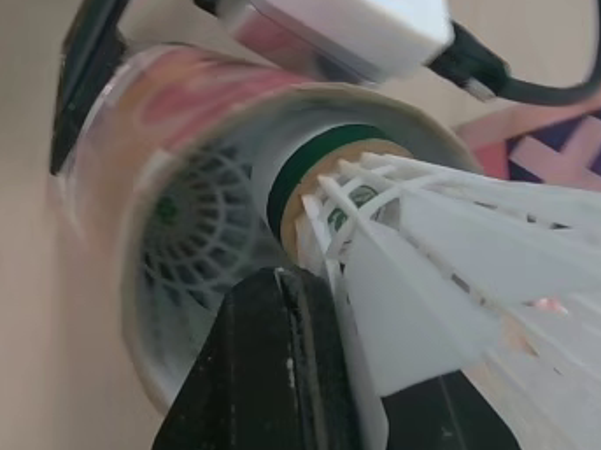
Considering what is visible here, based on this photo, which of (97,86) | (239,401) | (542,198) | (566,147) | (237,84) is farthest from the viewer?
(566,147)

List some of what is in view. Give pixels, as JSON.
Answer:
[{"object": "shuttlecock", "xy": [526, 277]}]

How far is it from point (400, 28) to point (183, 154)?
0.201 feet

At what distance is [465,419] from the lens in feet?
0.214

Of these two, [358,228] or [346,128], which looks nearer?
[358,228]

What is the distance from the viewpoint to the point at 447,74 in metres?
0.169

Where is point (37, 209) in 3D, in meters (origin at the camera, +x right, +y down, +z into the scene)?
(-0.090, -0.005, 0.228)

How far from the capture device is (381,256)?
0.078 metres

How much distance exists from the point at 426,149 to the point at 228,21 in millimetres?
54

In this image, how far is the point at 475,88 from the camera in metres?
0.174

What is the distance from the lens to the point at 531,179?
0.271 m

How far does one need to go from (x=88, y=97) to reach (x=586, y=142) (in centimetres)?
17.8

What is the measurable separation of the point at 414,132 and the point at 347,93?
1.5 centimetres

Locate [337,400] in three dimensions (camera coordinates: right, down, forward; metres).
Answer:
(0.003, 0.017, 0.066)

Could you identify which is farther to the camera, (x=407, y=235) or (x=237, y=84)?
(x=237, y=84)

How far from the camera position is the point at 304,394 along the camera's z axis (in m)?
0.064

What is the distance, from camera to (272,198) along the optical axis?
11.4cm

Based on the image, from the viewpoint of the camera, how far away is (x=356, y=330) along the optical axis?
7.2 centimetres
